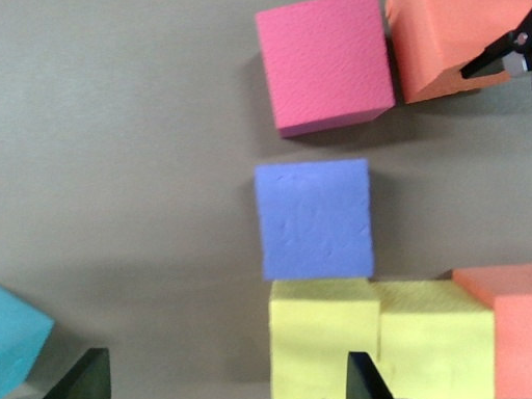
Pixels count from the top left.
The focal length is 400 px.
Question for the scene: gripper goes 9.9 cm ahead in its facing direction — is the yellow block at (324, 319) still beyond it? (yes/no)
no
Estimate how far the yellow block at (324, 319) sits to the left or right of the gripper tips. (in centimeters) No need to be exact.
right: 5 cm
